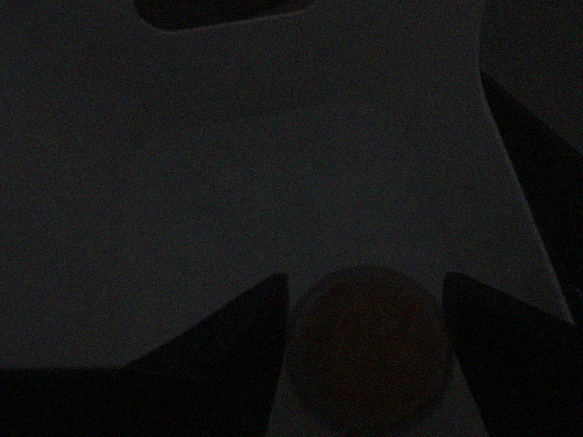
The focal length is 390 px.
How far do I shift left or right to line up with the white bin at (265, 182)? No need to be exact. 0.04 meters to the left.
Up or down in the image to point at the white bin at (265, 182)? Up.
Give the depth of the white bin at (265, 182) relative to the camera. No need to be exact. 0.16 meters.
